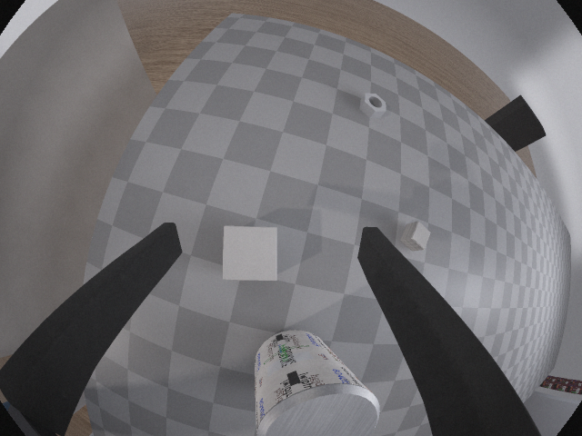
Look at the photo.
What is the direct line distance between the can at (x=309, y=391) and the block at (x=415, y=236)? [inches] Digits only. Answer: 7.3
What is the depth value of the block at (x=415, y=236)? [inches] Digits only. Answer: 8.0
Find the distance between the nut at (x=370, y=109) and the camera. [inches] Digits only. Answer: 9.5
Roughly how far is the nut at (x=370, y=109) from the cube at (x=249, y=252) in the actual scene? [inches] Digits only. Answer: 9.1
